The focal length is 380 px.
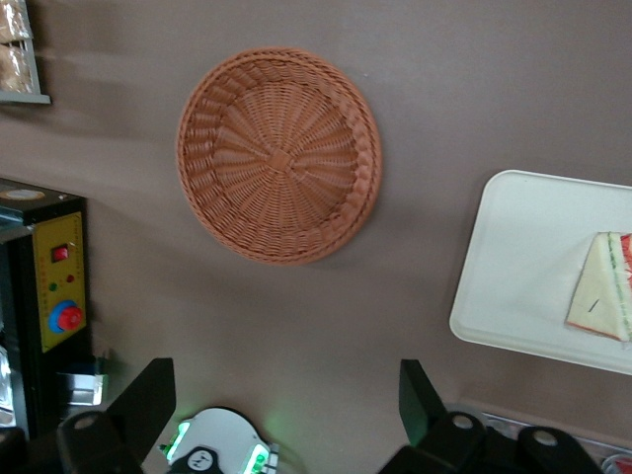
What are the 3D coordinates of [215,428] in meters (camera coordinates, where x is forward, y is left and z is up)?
(0.691, 0.187, -0.337)

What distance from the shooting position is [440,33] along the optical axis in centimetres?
48.3

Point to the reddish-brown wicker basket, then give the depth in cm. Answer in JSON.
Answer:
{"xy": [280, 156], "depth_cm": 55.8}

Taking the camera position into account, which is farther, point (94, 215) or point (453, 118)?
point (94, 215)

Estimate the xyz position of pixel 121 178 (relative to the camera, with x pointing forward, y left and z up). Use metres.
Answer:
(0.638, 0.329, 0.107)

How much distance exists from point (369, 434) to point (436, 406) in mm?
649

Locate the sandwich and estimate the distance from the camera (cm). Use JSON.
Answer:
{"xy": [601, 299], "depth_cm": 53.6}

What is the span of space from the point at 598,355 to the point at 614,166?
0.277m

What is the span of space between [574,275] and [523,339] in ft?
0.392

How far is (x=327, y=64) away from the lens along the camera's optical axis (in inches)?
18.46

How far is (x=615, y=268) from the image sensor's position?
1.708 feet

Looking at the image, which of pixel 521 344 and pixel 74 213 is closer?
pixel 521 344

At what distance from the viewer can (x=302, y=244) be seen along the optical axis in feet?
1.871

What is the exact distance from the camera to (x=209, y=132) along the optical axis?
56.2 centimetres

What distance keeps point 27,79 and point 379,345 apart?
681 mm

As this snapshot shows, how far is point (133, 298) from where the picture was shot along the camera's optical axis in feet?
2.318

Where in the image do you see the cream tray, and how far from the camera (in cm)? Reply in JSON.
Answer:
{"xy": [522, 267], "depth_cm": 54.6}

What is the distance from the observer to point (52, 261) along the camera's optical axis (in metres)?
0.614

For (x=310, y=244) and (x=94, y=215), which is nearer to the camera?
(x=310, y=244)

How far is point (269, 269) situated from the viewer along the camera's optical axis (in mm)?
632
